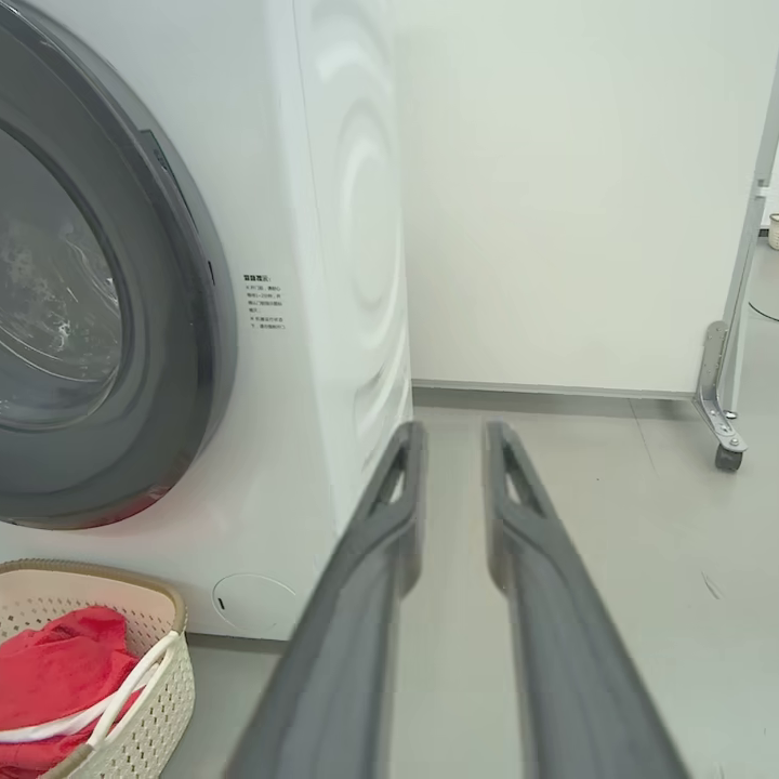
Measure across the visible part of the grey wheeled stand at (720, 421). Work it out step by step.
True size ≈ 25.7 cm
Edge pixels: (706, 334), (728, 471)
Apparent size = √((728 - 706)² + (471 - 334)²) = 139 px
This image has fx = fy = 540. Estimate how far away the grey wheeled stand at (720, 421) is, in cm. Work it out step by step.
Depth = focal length × true size / apparent size = 540 × 25.7 / 139 = 99.8 cm
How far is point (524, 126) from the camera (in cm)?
88.2
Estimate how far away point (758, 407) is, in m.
1.179
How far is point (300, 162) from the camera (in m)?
0.397
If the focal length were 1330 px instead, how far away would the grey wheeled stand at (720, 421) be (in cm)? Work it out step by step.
Depth = focal length × true size / apparent size = 1330 × 25.7 / 139 = 245.9 cm
